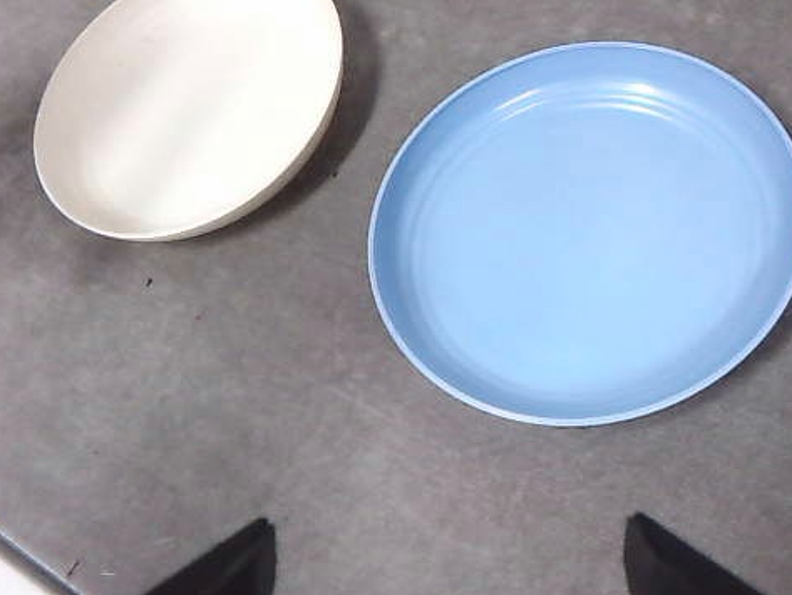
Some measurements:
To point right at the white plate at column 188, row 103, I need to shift 16.0 cm to the left and 5.0 cm up.
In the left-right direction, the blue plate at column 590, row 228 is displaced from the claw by 6.9 cm to the right.
